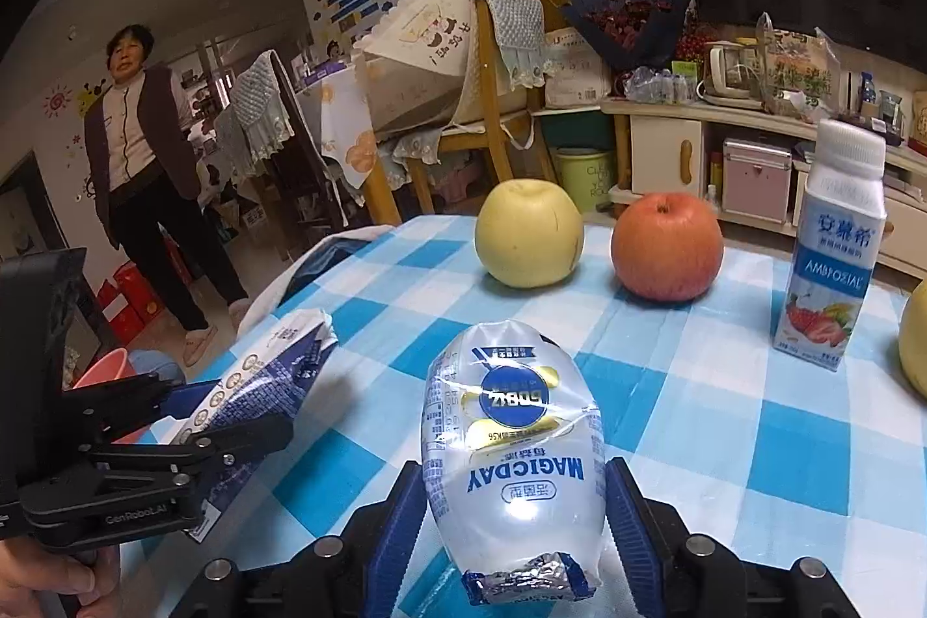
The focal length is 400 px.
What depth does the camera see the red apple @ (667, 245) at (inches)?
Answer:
Approximately 8.6 inches
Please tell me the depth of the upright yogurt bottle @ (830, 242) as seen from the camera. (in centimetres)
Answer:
Approximately 14.5 centimetres
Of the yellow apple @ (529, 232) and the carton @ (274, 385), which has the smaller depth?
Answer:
The carton
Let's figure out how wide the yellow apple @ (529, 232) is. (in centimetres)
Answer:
Approximately 7.7 centimetres
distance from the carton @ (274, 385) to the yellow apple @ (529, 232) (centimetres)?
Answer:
Approximately 18.0 centimetres
